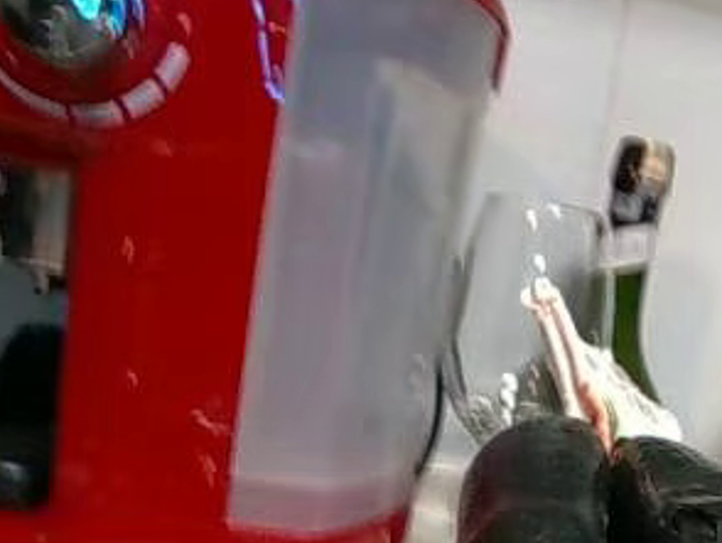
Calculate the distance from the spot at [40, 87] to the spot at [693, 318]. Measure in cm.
Roughly 39.3 cm in a straight line.

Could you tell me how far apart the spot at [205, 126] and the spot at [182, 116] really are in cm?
It comes to 0.8 cm.

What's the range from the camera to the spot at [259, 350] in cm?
Close to 37.5 cm.

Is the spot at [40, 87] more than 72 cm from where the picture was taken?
No

